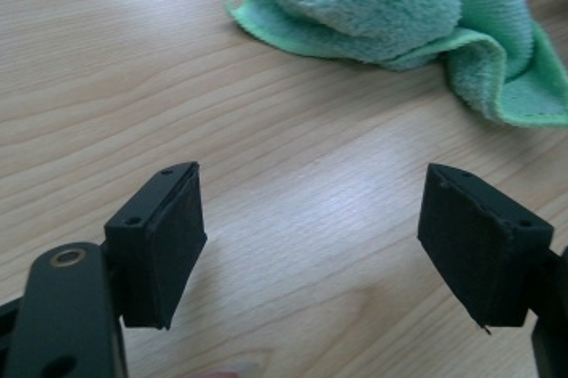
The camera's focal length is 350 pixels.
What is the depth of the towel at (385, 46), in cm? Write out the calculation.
Real size ≈ 14.9 cm
Edges: (245, 30), (563, 68)
Apparent size = √((563 − 245)² + (68 − 30)²) = 320 px
Distance from the camera = focal length × real size ÷ apparent size = 350 × 14.9 ÷ 320 = 16.3 cm
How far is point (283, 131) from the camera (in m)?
0.149
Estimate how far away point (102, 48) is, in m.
0.163
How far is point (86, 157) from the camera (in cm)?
13.4
